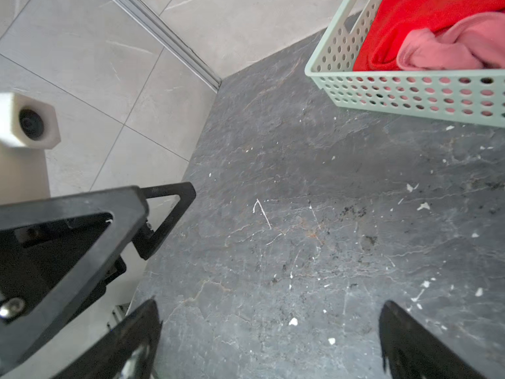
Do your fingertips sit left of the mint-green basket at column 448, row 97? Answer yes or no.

Yes.

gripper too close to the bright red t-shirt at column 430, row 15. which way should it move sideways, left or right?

left

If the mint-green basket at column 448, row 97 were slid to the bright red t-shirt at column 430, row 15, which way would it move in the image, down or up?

up

